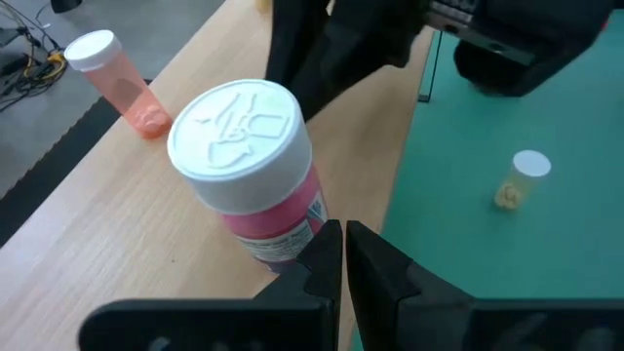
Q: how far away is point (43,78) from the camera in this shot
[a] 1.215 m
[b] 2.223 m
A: b
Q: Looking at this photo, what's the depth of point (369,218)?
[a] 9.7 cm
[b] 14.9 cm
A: b
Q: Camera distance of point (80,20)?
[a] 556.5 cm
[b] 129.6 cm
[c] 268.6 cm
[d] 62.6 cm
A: c
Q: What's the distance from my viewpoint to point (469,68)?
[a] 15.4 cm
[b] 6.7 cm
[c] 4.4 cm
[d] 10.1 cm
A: a
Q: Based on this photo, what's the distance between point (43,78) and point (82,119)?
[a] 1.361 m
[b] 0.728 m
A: b
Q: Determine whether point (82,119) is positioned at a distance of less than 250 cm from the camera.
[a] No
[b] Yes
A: b
